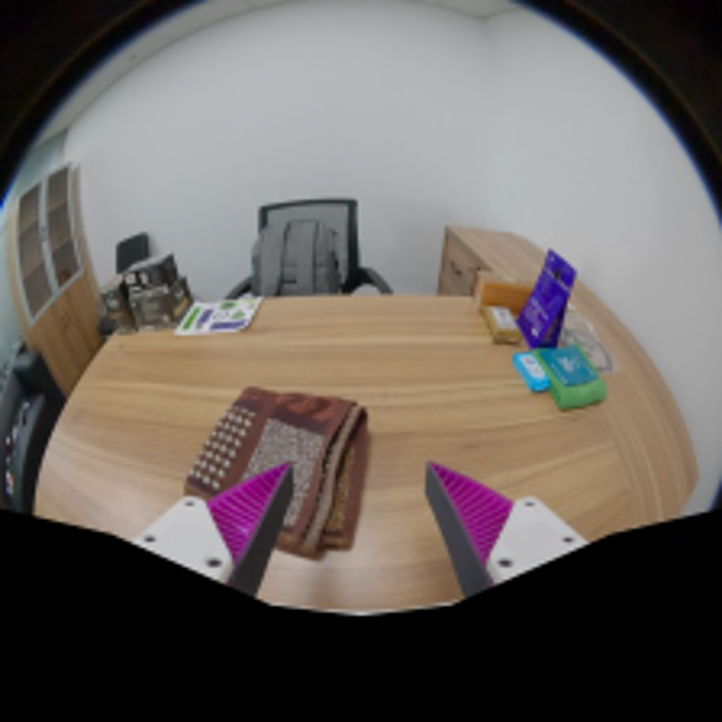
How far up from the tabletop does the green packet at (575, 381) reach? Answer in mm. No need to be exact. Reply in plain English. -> It's 31 mm tall.
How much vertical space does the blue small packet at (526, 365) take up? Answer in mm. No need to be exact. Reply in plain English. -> Its top is 22 mm up.
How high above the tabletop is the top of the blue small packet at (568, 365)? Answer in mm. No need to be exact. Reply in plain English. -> Its top is 31 mm up.
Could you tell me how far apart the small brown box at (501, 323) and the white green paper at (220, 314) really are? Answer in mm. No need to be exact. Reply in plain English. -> 618 mm or so.
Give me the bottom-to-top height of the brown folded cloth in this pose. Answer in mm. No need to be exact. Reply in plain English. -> Its top is 54 mm up.
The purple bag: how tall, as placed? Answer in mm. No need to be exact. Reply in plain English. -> I'd say 166 mm.
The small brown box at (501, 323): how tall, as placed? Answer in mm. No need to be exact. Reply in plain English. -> Its top is 31 mm up.
